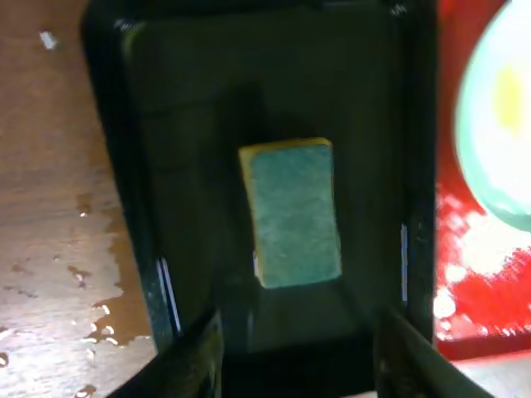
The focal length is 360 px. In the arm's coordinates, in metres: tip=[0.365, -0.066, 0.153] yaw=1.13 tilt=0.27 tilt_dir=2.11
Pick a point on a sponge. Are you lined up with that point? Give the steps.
Sponge: pixel (291, 210)
Going straight down, the gripper lands at: (267, 204)
Offset right in the picture ≈ 0.015 m
Offset up in the picture ≈ -0.004 m
Picture right, in the arm's axes = (cos(yaw), sin(yaw)) = (cos(1.13), sin(1.13)) = (0.427, 0.904)
Picture up, in the arm's axes = (-sin(yaw), cos(yaw)) = (-0.904, 0.427)
Move = offset right · picture right + offset up · picture up = 0.015 · (0.427, 0.904) + (-0.004) · (-0.904, 0.427) = (0.010, 0.012) m
Goal = tip + move = (0.365, -0.066) + (0.010, 0.012) = (0.375, -0.054) m
Length of the move = √(0.010² + 0.012²) = 0.016 m
Lined up (within 0.02 m)? 0.016 < 0.02, so yes
